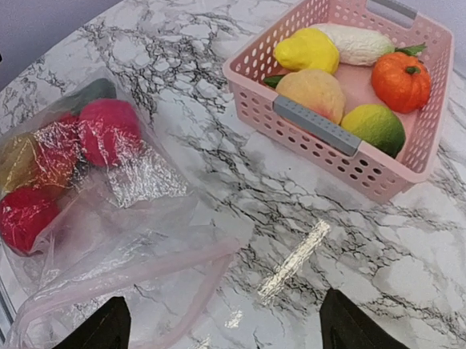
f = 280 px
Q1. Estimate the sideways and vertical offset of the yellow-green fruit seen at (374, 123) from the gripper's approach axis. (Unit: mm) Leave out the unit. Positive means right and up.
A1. (134, 30)

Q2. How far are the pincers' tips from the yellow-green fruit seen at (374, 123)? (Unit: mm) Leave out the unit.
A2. 203

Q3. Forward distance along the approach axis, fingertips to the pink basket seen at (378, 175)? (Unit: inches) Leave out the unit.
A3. 5.2

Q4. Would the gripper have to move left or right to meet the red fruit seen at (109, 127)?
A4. left

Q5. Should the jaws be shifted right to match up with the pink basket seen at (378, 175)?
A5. yes

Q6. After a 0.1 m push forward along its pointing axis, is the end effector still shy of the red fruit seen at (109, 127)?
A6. yes

